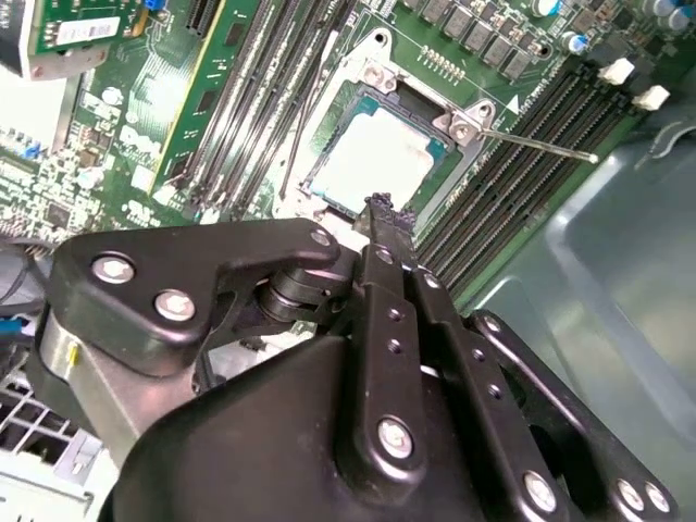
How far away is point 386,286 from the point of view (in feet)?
0.350

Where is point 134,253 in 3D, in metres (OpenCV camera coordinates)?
(-0.037, -0.001, 0.075)

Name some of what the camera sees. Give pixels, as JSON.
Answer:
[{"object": "thin metal lever", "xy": [538, 144]}]

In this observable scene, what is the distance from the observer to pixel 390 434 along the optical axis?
2.45 inches

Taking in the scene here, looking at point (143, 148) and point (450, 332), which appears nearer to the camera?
point (450, 332)

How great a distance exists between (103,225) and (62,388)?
18.3 centimetres

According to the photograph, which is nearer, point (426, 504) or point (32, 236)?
point (426, 504)

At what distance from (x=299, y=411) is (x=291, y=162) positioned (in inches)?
6.21

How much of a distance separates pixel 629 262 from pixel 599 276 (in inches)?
0.51

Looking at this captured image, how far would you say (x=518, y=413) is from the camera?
8.1 centimetres

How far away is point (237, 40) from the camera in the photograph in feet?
0.567

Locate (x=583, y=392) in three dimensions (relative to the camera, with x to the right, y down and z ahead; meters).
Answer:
(0.088, 0.049, 0.158)

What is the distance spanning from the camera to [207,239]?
91 millimetres

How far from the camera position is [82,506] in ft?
0.764

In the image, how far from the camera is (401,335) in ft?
0.287

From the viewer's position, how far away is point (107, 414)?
64 mm

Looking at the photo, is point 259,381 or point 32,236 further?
point 32,236

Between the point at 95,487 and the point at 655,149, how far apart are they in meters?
0.312
